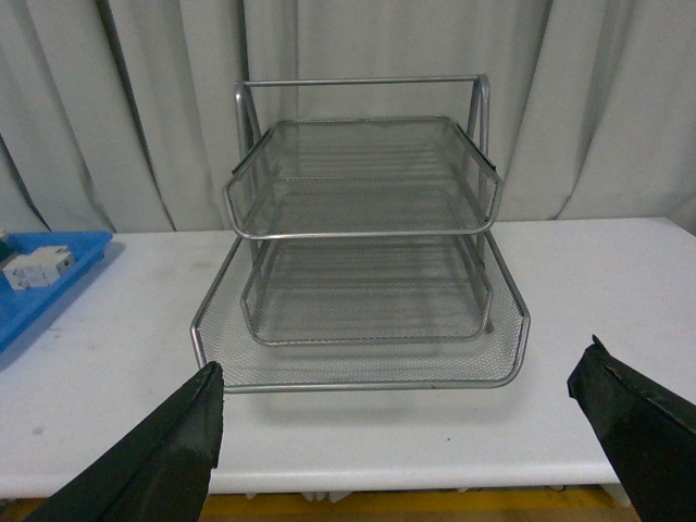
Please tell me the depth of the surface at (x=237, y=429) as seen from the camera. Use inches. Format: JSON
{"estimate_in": 16.1}
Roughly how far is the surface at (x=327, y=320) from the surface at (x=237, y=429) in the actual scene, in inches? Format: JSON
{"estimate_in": 7.1}
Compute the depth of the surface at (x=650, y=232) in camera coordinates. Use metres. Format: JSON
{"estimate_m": 0.722}
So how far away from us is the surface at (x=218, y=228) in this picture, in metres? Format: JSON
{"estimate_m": 0.772}
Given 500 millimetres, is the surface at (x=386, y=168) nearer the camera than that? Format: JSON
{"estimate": false}
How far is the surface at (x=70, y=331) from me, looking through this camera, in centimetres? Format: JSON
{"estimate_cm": 54.2}
